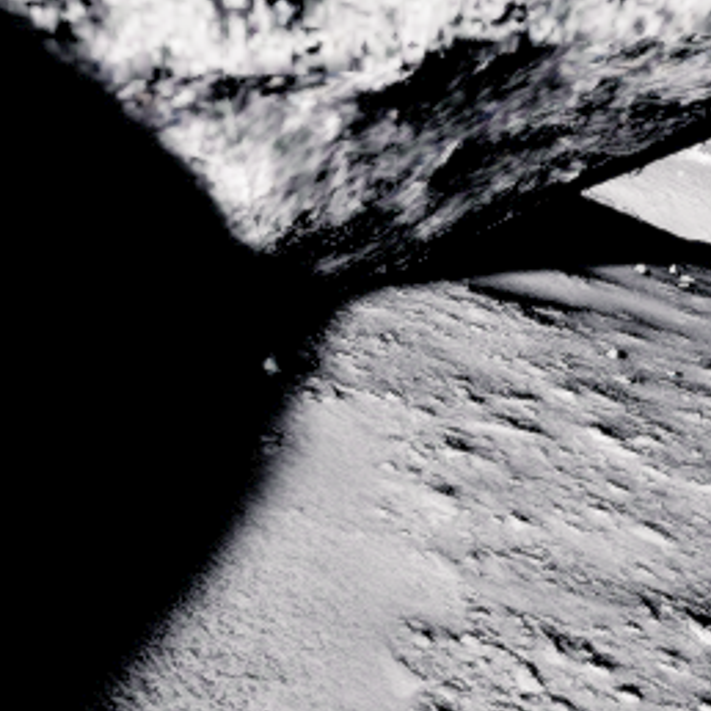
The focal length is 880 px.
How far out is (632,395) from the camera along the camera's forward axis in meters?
3.05

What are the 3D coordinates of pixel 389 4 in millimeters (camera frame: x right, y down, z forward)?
(90, -918, 2214)

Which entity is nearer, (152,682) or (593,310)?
(152,682)

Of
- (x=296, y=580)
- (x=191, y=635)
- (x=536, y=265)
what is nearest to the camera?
(x=191, y=635)

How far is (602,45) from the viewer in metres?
2.52

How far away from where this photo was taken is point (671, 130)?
310cm

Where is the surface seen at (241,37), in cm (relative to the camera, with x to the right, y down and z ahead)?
(-29, -82, 219)

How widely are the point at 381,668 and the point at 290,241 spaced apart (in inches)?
63.9

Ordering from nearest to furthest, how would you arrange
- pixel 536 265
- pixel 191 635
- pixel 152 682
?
pixel 152 682
pixel 191 635
pixel 536 265

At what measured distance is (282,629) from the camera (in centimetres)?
162

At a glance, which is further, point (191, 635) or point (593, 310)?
point (593, 310)

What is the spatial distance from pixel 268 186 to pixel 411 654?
4.84ft

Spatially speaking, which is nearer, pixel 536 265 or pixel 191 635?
pixel 191 635

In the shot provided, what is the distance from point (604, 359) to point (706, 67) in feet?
3.71

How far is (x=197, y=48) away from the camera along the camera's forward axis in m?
2.18

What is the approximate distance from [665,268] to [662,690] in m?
4.42

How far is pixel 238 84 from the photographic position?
2286 millimetres

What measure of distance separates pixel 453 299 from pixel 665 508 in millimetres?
1602

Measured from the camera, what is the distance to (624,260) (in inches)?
221

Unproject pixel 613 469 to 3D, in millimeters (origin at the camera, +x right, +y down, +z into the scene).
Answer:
(707, 302, 2475)

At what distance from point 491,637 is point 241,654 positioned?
1.56ft

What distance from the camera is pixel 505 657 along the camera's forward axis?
1.66 m

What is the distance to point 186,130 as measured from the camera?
2.39 metres
